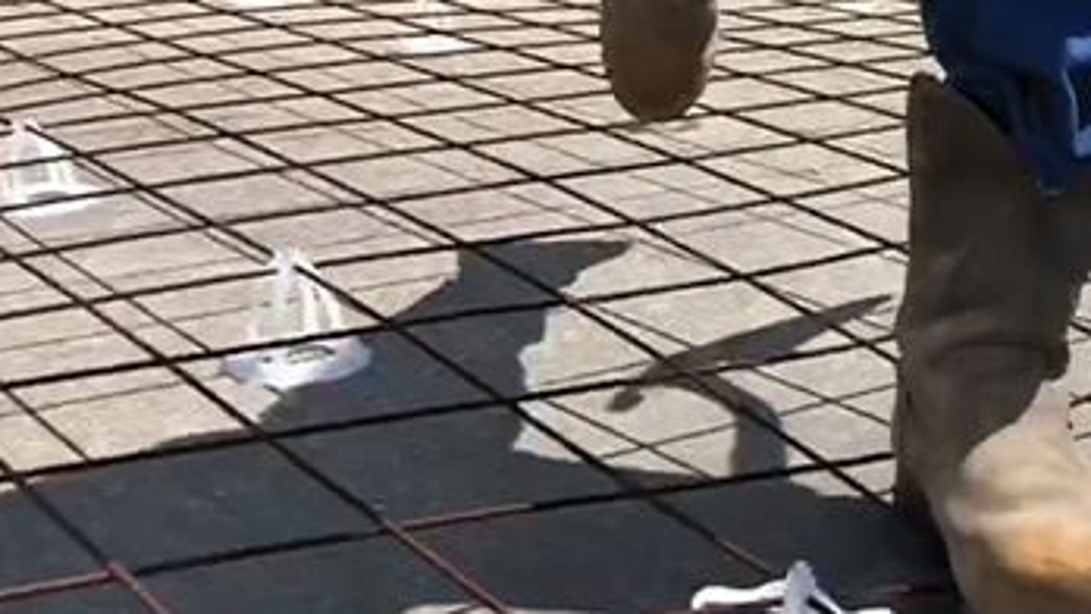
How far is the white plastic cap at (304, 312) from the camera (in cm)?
138.2
